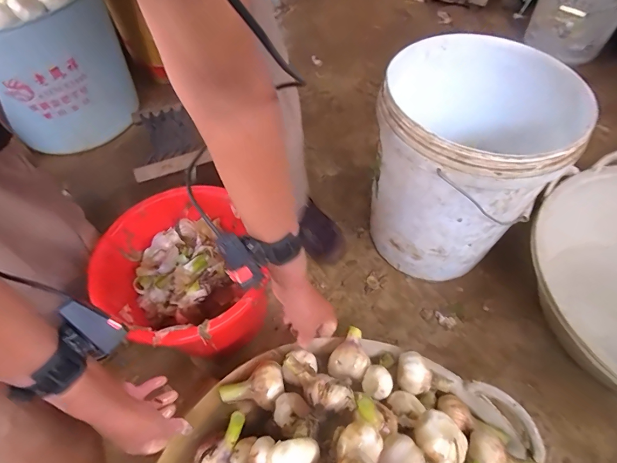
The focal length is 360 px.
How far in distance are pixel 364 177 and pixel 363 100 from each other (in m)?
0.350

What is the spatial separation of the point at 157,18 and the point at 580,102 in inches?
23.71

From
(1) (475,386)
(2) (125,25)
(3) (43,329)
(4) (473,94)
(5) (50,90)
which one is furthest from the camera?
(2) (125,25)

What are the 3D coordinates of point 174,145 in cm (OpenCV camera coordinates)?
(-30.4, -19.5, 85.2)

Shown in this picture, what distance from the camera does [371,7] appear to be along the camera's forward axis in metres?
1.781

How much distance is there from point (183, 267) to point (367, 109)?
816 mm

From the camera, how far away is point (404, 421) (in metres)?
0.430

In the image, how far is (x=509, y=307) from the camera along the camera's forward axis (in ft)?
2.513

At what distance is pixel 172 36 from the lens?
0.262 m

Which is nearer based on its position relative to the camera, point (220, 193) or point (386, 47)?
point (220, 193)

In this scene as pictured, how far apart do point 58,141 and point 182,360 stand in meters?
0.766

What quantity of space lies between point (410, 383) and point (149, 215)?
1.710 feet

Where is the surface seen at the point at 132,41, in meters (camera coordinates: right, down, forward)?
(-0.561, -0.607, 1.210)

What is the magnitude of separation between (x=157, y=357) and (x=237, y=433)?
0.336 meters

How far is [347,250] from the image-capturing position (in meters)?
0.855

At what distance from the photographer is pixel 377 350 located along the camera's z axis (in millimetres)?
548

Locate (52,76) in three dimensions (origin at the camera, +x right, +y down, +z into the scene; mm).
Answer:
(-617, -373, 919)

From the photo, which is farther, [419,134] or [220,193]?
[220,193]

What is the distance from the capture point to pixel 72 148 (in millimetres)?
1113

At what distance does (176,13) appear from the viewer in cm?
24.2

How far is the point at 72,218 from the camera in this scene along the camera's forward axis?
0.606 meters

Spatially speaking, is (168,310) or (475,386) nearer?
(475,386)

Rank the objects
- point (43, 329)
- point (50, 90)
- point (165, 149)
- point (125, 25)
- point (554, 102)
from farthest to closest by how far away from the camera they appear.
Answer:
point (125, 25) > point (50, 90) > point (165, 149) > point (554, 102) > point (43, 329)
